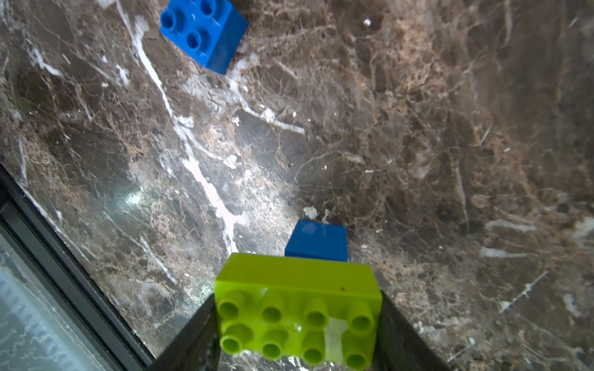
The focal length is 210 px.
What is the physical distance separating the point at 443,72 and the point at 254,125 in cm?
10.8

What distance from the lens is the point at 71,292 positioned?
0.207m

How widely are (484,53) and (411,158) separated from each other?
0.186 ft

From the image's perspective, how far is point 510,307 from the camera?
5.05 inches

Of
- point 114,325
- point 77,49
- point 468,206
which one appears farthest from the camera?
point 114,325

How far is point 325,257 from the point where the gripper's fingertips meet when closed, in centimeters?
2.5

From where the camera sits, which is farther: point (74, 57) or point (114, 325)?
point (114, 325)

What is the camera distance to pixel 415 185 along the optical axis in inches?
4.84

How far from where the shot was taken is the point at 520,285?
0.124 meters

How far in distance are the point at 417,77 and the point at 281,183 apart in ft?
0.314

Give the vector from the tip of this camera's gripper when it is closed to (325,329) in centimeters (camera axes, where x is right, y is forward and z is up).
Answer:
(1.1, -1.5, -0.2)

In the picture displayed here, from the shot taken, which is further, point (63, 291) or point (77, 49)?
point (63, 291)

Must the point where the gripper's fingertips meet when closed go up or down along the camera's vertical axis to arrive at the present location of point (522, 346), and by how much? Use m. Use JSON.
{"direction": "down", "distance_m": 0.046}

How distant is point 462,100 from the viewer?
10.9cm

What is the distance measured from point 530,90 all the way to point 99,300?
14.13 inches

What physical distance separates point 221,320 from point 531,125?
0.169 m

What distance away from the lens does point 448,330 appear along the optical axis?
14.0cm

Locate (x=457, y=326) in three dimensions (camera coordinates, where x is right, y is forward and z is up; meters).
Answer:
(0.107, 0.138, -0.088)

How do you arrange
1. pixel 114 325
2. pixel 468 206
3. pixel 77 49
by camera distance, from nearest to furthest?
pixel 468 206 → pixel 77 49 → pixel 114 325

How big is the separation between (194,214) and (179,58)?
0.100 meters

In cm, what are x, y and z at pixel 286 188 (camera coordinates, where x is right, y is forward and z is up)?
(-0.6, 13.9, -0.2)

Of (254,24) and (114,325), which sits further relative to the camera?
(114,325)

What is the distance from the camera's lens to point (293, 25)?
0.116 m

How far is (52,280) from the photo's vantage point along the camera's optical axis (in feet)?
0.685

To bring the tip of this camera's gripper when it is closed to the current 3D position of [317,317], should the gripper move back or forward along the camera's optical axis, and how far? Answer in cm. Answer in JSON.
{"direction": "back", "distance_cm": 1.7}

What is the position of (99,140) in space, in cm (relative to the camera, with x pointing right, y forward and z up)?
(-15.2, 16.0, 3.2)

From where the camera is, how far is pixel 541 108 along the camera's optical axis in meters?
0.103
